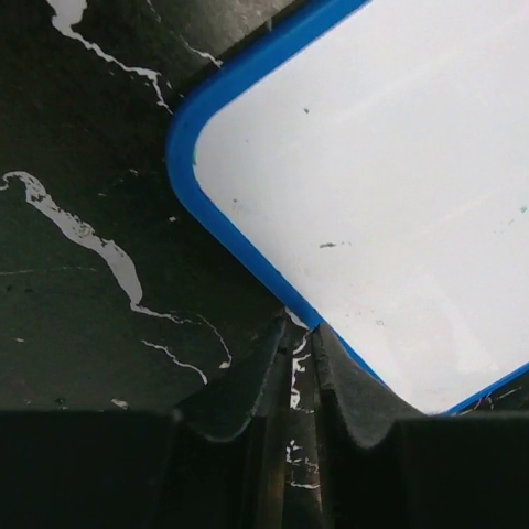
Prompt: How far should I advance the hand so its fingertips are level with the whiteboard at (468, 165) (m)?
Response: 0.029 meters

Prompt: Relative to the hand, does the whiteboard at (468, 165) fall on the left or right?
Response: right

